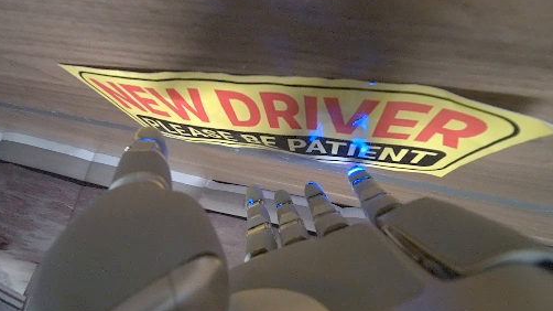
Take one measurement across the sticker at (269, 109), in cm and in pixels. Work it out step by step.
True size ≈ 26.3 cm
Opposite edges: (91, 87), (519, 142)
Size in the image = √((519 - 91)² + (142 - 87)²) = 432 px
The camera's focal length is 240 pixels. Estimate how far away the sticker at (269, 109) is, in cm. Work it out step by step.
Depth = focal length × true size / size in the image = 240 × 26.3 / 432 = 14.6 cm
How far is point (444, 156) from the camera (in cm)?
15.2
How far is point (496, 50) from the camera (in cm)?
8.1
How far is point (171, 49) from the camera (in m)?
0.12
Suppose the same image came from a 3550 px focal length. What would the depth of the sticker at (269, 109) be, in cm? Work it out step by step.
Depth = focal length × true size / size in the image = 3550 × 26.3 / 432 = 216.1 cm
